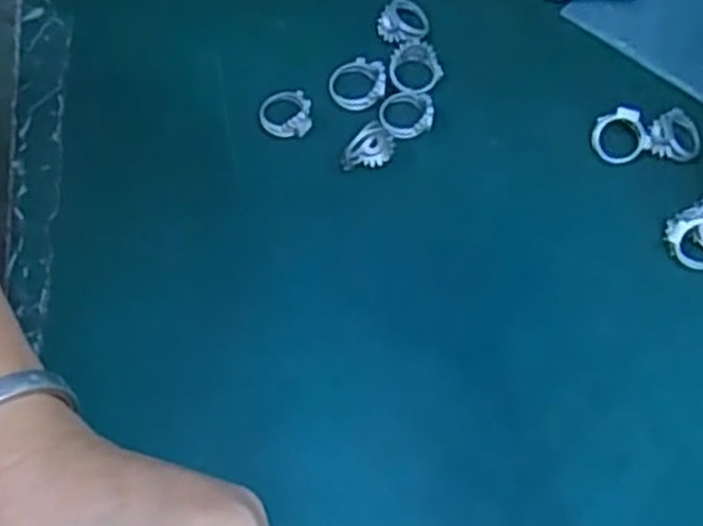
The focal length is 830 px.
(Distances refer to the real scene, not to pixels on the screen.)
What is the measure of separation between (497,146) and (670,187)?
6.9 cm

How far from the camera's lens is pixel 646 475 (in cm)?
30.3

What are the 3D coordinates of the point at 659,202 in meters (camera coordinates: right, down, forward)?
(0.121, -0.024, 0.344)

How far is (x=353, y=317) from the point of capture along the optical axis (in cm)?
31.7

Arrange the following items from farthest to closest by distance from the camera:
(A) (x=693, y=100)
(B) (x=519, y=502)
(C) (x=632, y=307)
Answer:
1. (A) (x=693, y=100)
2. (C) (x=632, y=307)
3. (B) (x=519, y=502)

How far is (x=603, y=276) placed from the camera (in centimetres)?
33.1

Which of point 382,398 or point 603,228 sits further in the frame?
point 603,228

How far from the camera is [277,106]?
1.145ft

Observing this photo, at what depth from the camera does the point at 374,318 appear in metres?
0.317

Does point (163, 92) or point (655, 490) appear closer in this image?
point (655, 490)

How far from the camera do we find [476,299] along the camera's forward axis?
0.322 m

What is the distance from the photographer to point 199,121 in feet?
1.137

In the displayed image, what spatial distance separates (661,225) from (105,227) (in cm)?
22.0

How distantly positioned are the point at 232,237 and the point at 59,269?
0.069m

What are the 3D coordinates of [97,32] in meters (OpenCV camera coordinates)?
(-0.114, -0.103, 0.365)

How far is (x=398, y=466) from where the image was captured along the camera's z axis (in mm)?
298

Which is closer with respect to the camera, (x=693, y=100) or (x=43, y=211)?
(x=43, y=211)

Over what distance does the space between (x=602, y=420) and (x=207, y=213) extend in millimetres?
168

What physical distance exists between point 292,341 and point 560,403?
0.327 feet

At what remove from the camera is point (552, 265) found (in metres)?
0.331

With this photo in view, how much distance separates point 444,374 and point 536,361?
0.114ft

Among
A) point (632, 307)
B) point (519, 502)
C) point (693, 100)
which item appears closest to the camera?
point (519, 502)

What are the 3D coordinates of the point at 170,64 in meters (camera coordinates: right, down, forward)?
(-0.079, -0.086, 0.357)
